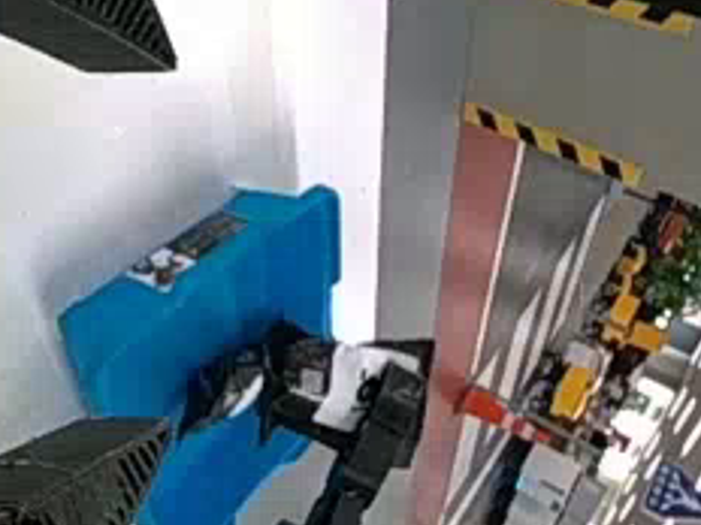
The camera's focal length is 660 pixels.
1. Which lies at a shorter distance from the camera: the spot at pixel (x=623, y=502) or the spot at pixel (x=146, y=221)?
spot at pixel (x=146, y=221)
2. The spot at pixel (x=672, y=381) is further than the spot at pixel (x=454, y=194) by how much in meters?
6.30
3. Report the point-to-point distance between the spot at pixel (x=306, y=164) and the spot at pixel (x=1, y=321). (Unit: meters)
0.29
